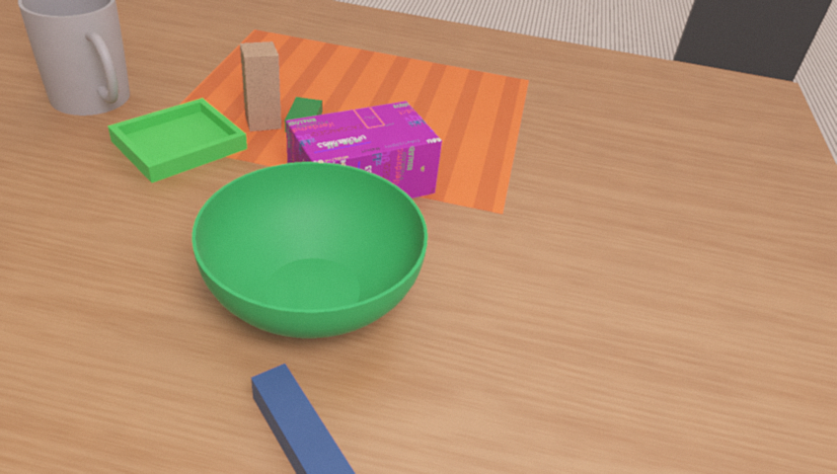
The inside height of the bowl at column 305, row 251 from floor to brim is 66mm.
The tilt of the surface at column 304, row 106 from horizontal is 0 deg.
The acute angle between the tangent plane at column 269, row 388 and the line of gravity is 90 deg.
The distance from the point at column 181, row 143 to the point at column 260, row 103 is 90mm.
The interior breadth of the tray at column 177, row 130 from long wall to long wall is 74mm.
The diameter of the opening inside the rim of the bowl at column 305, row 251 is 169mm.
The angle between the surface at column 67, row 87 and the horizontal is 88 deg.
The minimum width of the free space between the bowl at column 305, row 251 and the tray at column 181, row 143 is 126mm.
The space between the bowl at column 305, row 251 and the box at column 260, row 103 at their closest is 161mm.
